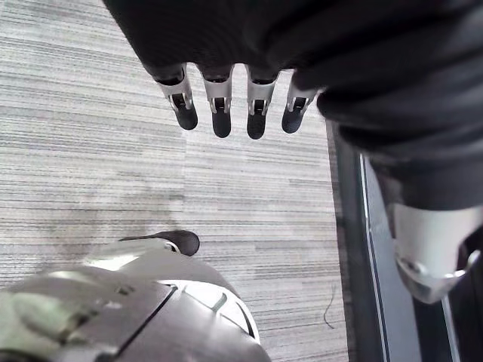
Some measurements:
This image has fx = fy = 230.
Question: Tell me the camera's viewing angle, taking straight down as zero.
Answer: 19 degrees

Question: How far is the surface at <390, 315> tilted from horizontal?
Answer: 4 degrees

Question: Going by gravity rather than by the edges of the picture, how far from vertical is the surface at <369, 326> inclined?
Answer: 19 degrees

